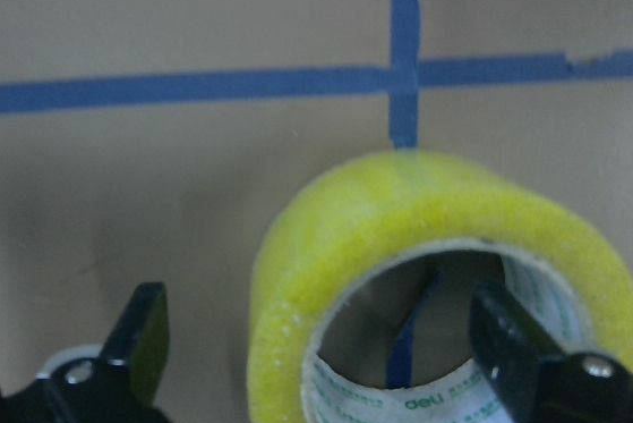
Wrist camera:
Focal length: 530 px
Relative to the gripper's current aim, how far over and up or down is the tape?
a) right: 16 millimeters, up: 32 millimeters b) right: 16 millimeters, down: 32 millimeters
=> a) right: 16 millimeters, up: 32 millimeters
